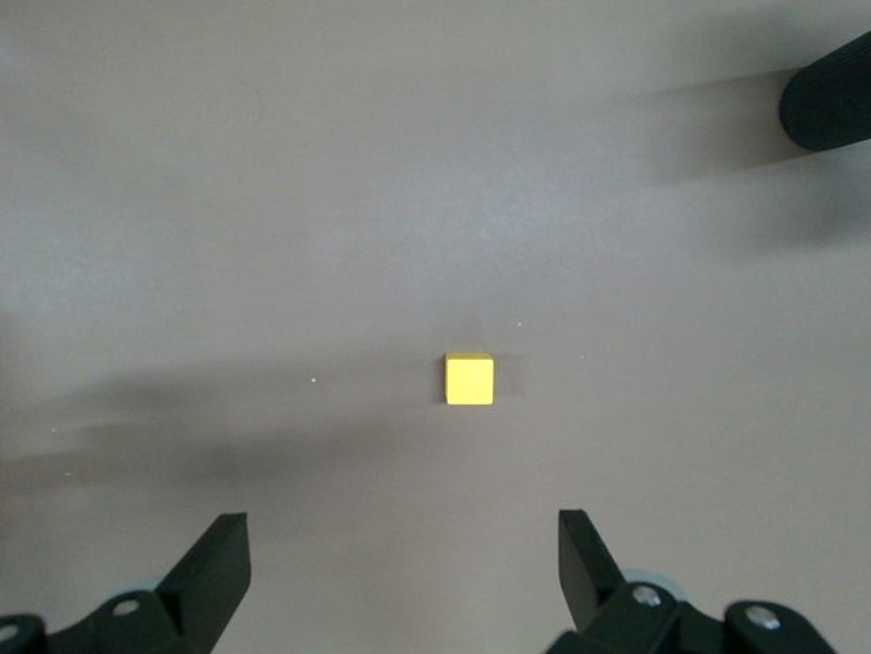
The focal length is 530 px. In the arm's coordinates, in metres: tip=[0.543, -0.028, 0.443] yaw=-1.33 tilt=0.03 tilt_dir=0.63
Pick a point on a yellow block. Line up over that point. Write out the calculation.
Yellow block: at (468, 376)
Going straight down, the gripper lands at: (429, 345)
Gap right in the picture ~ 0.043 m
Gap up in the picture ~ -0.030 m
Picture right, in the arm's axes = (cos(yaw), sin(yaw)) = (cos(-1.33), sin(-1.33)) = (0.238, -0.971)
Picture up, in the arm's axes = (-sin(yaw), cos(yaw)) = (0.971, 0.238)
Move = gap right * picture right + gap up * picture up = 0.043 * (0.238, -0.971) + (-0.030) * (0.971, 0.238) = (-0.019, -0.049) m
Target = tip + move = (0.543, -0.028) + (-0.019, -0.049) = (0.524, -0.077) m
Distance to move = sqrt((-0.019)**2 + (-0.049)**2) = 0.053 m
Already lined up (within 0.02 m)? 0.053 >= 0.02, so no
